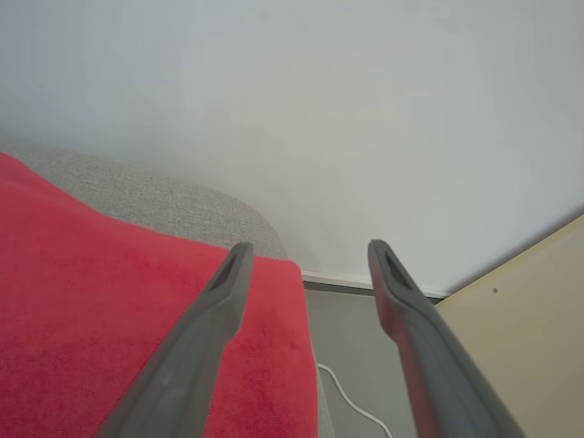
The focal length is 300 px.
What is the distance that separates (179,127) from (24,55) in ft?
0.453

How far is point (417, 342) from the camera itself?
6.8 cm

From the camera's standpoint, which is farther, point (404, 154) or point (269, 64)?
point (404, 154)

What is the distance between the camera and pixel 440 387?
0.057m

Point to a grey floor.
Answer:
(344, 329)

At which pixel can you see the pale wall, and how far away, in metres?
[356,121], 0.364 metres

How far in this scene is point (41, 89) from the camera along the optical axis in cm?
30.5

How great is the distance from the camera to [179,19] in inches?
11.03

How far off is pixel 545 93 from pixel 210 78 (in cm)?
42.0

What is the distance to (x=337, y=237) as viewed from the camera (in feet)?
1.658

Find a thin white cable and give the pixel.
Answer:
(364,412)

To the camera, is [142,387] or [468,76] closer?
[142,387]

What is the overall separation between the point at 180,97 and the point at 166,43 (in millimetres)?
48

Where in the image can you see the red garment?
(83, 305)

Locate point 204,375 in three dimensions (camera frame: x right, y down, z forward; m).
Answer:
(-0.020, 0.036, 0.068)

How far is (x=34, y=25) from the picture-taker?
271 mm

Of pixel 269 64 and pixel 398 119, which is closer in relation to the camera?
pixel 269 64

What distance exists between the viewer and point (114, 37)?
284 mm

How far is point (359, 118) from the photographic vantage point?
36.3 centimetres

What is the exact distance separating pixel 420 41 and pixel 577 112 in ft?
0.979

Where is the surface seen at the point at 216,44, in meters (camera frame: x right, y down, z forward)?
(-0.070, -0.163, 0.297)
